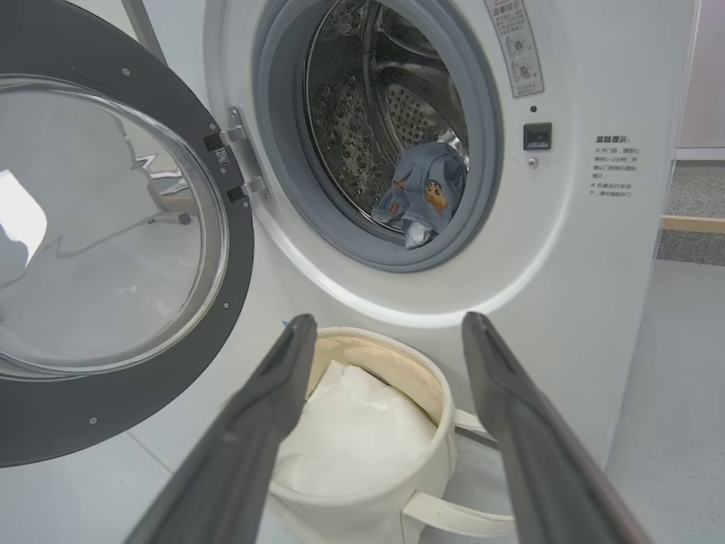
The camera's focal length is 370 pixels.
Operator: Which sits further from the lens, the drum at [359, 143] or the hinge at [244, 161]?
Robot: The drum is further.
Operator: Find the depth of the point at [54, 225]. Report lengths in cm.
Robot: About 41.1 cm.
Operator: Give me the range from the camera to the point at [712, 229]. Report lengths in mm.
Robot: Around 782 mm.
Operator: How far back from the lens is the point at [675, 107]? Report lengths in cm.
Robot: 23.3 cm or so.
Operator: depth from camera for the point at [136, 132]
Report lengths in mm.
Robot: Close to 438 mm.
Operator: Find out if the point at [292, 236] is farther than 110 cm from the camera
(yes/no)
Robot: no
